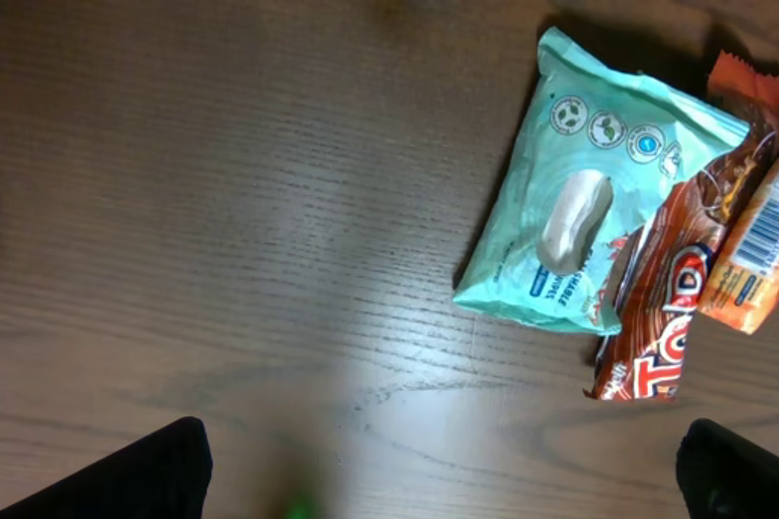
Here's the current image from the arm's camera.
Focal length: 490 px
What's the camera depth reading for the teal packet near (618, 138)? [mm]
179

Which way, and how far, should the hand shift sideways to be centered on the teal packet? [mm] Use signs: + is left.
-65

In the wrist-mounted camera's picture, how far above or below the tool's aim does the teal packet appear? [mm] Count down as positive.
-38

